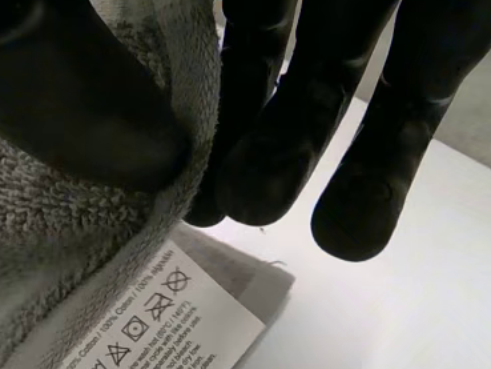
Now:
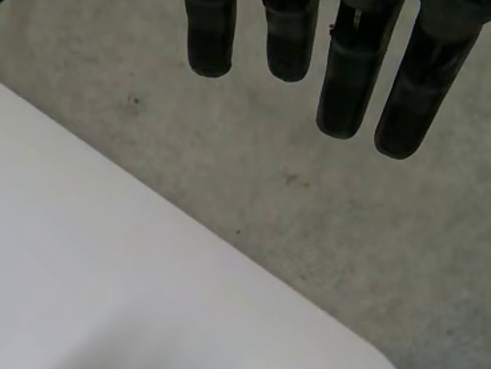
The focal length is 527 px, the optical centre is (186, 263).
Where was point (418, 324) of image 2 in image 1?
out of view
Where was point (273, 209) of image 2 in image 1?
[477, 90]
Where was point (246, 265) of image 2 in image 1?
[448, 153]
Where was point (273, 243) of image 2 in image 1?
[478, 127]
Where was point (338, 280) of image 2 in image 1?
out of view
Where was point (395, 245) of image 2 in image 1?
out of view
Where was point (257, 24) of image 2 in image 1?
out of view
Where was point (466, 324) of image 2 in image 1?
out of view
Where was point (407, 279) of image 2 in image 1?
out of view
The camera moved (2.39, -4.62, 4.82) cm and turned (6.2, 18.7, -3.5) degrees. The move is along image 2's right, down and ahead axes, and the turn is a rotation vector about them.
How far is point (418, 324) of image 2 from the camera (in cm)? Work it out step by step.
Match in image 1: out of view, so can't triangulate
Depth by eye ~ 61.6 cm
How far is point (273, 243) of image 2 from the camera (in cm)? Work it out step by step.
Match in image 1: (478, 127)
Lens distortion: small
Without the rotation = (478, 127) rotated by (-6.2, -18.7, 3.5) degrees = (283, 209)
Disparity in y = 209 - 243 = -34 px
Pixels from centre = 209 - 263 = -54 px
Depth = (focal length * move down - pixels from centre * move ahead) / disparity = (527 * (-4.62) - (-54) * 4.82) / (-34) = (-2434.74 - (-260.28)) / (-34) = -2174.46 / (-34) = 64.0 cm
